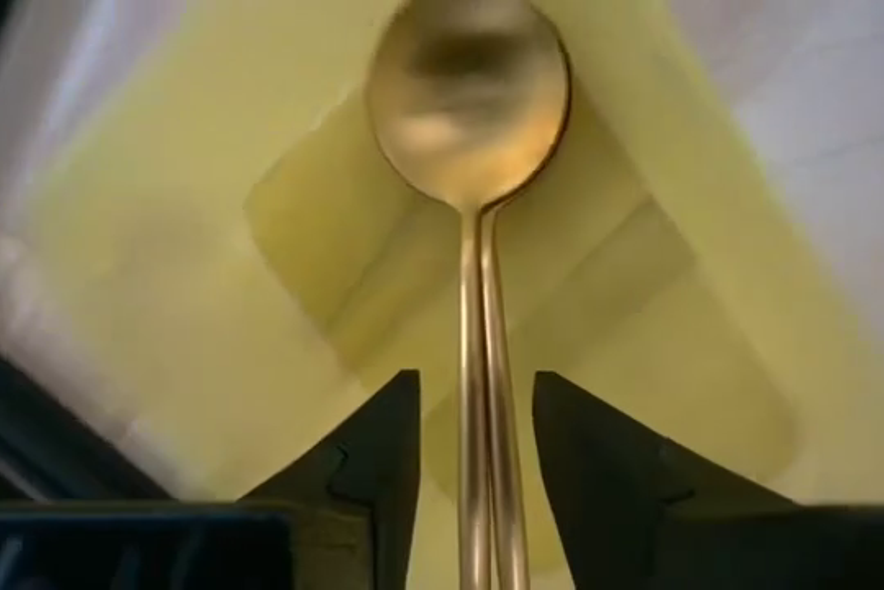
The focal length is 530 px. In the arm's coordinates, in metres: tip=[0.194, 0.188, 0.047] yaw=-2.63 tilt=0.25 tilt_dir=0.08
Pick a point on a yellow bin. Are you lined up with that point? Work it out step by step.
Yellow bin: pixel (148, 263)
Where the gripper would land: (492, 355)
Error right in the image ≈ -0.124 m
Error up in the image ≈ 0.014 m
Image right, in the arm's axes = (cos(yaw), sin(yaw)) = (cos(-2.63), sin(-2.63)) = (-0.872, -0.490)
Image up, in the arm's axes = (-sin(yaw), cos(yaw)) = (0.490, -0.872)
Move = error right · image right + error up · image up = -0.124 · (-0.872, -0.490) + 0.014 · (0.490, -0.872) = (0.115, 0.049) m
New position = tip + move = (0.194, 0.188) + (0.115, 0.049) = (0.309, 0.237) m
Distance to move = √(0.115² + 0.049²) = 0.125 m
Lined up (within 0.02 m)? 0.125 ≥ 0.02, so no
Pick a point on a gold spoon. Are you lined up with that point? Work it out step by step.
Gold spoon: pixel (475, 197)
Where the gripper would land: (492, 355)
Error right in the image ≈ -0.007 m
Error up in the image ≈ 0.037 m
Image right, in the arm's axes = (cos(yaw), sin(yaw)) = (cos(-2.63), sin(-2.63)) = (-0.872, -0.490)
Image up, in the arm's axes = (-sin(yaw), cos(yaw)) = (0.490, -0.872)
Move = error right · image right + error up · image up = -0.007 · (-0.872, -0.490) + 0.037 · (0.490, -0.872) = (0.024, -0.029) m
New position = tip + move = (0.194, 0.188) + (0.024, -0.029) = (0.218, 0.159) m
Distance to move = √(0.024² + (-0.029)²) = 0.038 m
Lined up (within 0.02 m)? 0.038 ≥ 0.02, so no
